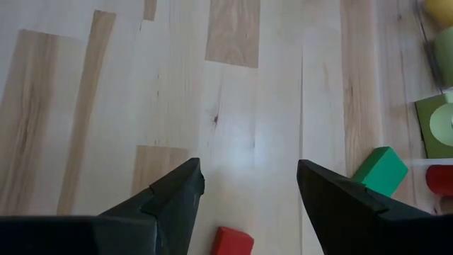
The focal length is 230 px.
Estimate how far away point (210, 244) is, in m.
0.166
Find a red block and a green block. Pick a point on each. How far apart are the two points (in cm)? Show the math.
Red block: at (233, 243), depth ≈ 15.6 cm
Green block: at (381, 170), depth ≈ 19.6 cm
Gap in the image plane ≈ 13.4 cm
Depth gap = 19.6 - 15.6 = 4.0 cm
Total distance = √(gap in the image plane² + depth gap²) = √(13.4² + 4.0²) = 14.0 cm
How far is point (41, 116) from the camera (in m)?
0.153
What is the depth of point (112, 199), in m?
0.155
